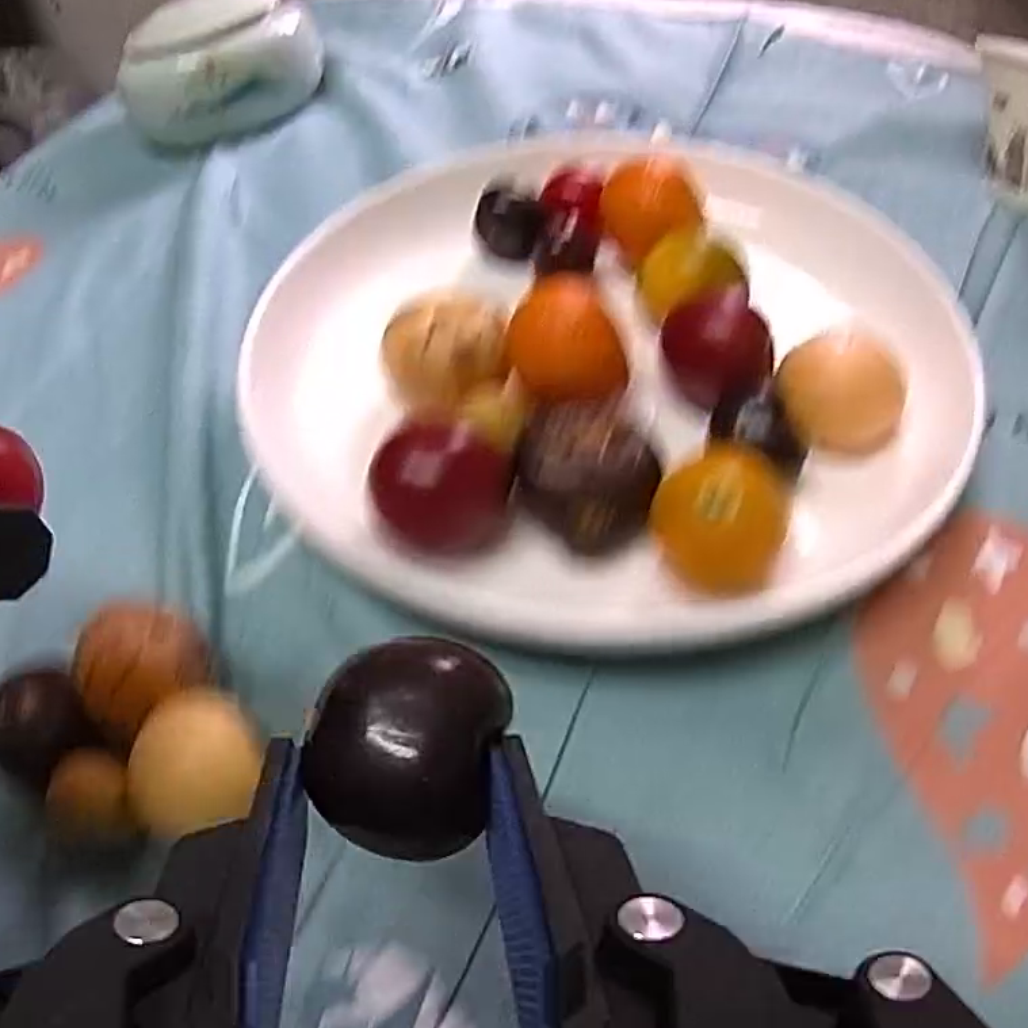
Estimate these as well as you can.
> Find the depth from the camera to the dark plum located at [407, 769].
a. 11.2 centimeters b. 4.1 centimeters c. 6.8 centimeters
a
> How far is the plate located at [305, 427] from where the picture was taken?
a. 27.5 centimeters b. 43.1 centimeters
a
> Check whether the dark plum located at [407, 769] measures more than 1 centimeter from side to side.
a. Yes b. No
a
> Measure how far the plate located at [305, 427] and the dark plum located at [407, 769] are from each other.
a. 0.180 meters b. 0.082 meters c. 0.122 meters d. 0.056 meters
a
